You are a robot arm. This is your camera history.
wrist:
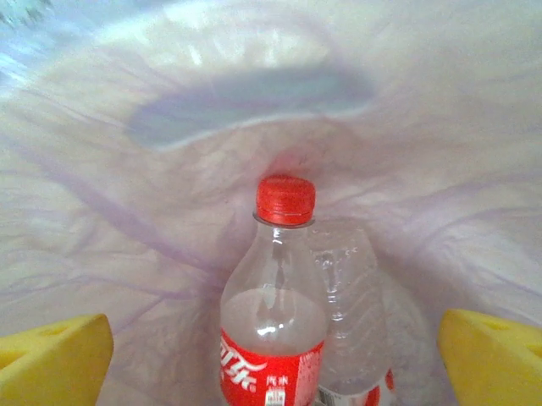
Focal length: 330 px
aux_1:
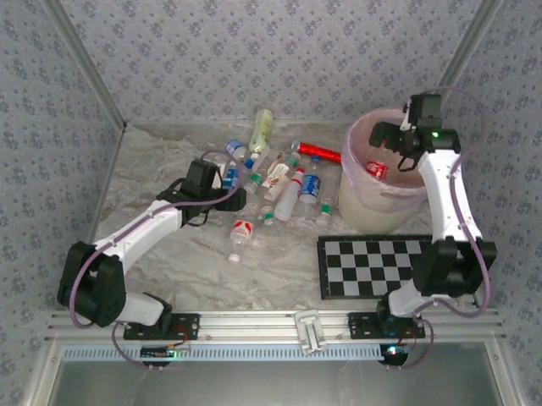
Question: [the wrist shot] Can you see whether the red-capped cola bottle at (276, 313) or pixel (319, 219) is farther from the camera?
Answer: pixel (319, 219)

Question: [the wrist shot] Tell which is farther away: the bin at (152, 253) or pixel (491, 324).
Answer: the bin at (152, 253)

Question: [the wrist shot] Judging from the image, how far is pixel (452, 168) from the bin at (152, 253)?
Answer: 154 mm

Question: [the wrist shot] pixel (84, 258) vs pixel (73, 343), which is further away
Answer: pixel (84, 258)

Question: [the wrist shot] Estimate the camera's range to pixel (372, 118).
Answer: 128 mm

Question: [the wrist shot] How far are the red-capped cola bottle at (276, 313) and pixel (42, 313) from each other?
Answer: 103 mm

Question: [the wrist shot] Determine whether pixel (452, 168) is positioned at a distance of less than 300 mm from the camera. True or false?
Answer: true

